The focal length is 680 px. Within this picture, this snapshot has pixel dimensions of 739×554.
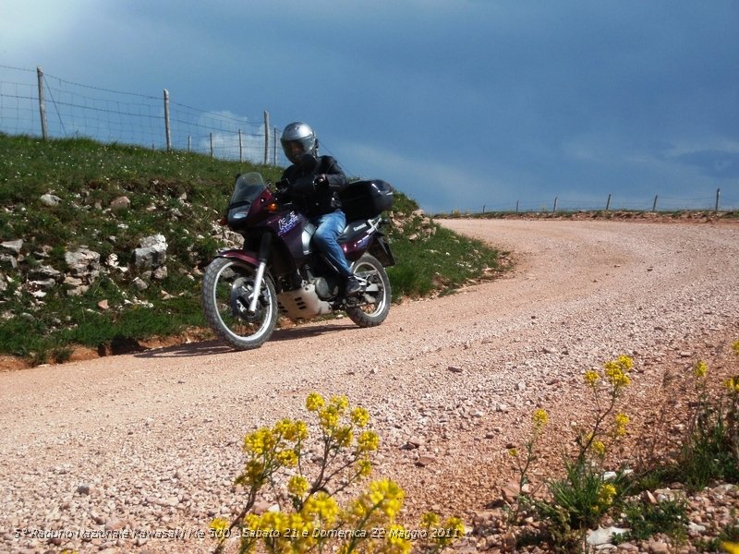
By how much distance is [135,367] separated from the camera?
661 centimetres

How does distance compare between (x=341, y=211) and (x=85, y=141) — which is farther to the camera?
(x=85, y=141)

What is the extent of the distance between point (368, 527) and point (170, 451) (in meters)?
2.30

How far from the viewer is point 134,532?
279 centimetres

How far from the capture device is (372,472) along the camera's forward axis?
329 cm

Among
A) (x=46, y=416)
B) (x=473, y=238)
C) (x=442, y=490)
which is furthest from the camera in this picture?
(x=473, y=238)

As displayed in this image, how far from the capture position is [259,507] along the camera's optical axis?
2.98 meters

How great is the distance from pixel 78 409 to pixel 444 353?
2.85 meters

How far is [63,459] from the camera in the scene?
12.1 feet

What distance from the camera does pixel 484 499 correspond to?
299 centimetres

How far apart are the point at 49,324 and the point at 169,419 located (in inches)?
186

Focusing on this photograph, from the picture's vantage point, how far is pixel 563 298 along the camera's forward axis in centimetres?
898

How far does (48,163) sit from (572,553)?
12272 millimetres

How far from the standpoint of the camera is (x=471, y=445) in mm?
3525

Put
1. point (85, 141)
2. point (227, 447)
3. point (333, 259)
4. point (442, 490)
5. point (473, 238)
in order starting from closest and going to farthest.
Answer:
point (442, 490) < point (227, 447) < point (333, 259) < point (85, 141) < point (473, 238)

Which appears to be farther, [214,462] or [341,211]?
[341,211]

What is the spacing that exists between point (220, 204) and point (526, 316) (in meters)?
7.34

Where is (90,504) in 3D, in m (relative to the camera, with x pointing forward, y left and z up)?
(3.04, 1.24, -1.02)

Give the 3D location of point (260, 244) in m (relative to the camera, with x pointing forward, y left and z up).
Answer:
(7.36, 1.18, 0.36)

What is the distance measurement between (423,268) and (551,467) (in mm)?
10098

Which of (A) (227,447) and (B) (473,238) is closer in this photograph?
(A) (227,447)

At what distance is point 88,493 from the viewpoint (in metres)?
3.15

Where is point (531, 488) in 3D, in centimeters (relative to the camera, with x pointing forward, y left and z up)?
(301, -72, -94)
